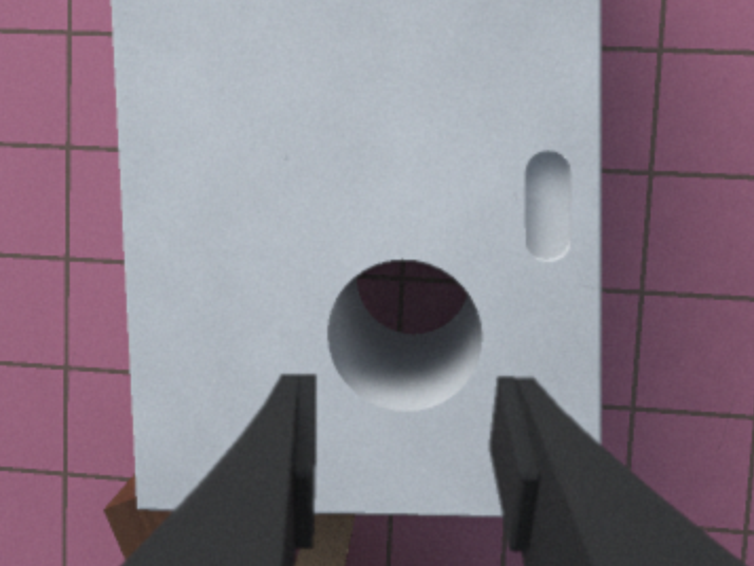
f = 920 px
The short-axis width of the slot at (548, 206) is 0.4 inches.
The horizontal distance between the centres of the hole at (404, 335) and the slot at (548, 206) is 1.6 inches.
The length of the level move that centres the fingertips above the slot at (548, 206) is 1.4 inches.
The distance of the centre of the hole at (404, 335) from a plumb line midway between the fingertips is 0.2 inches.
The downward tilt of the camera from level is 80 deg.
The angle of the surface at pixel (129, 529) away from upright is 90 deg.
